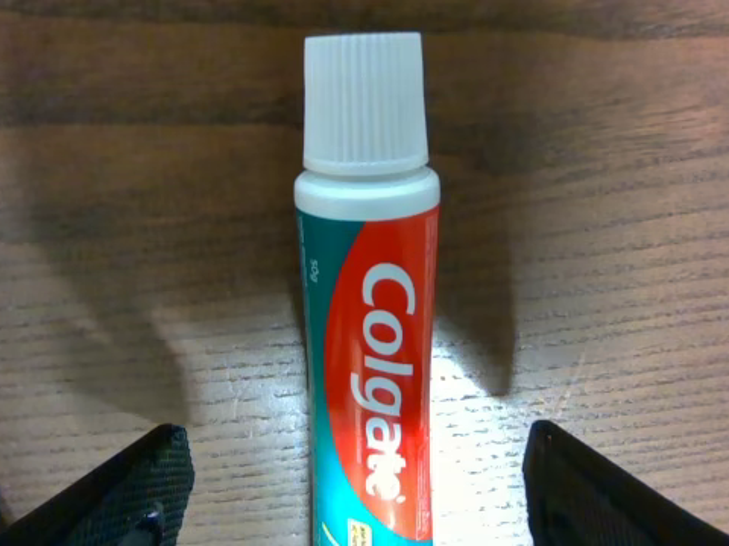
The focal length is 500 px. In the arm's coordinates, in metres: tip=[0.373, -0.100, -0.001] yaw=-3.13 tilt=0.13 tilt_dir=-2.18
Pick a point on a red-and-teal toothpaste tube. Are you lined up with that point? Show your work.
Red-and-teal toothpaste tube: at (366, 188)
Where the gripper would land: (340, 448)
Gap right in the image ~ 0.003 m
Gap up in the image ~ 0.053 m
Image right, in the arm's axes = (cos(yaw), sin(yaw)) = (cos(-3.13), sin(-3.13)) = (-1.000, -0.012)
Image up, in the arm's axes = (-sin(yaw), cos(yaw)) = (0.012, -1.000)
Move = gap right * image right + gap up * image up = 0.003 * (-1.000, -0.012) + 0.053 * (0.012, -1.000) = (-0.002, -0.053) m
Goal = tip + move = (0.373, -0.100) + (-0.002, -0.053) = (0.371, -0.153) m
Length of the move = sqrt((-0.002)**2 + (-0.053)**2) = 0.053 m
Lined up (within 0.02 m)? 0.053 >= 0.02, so no
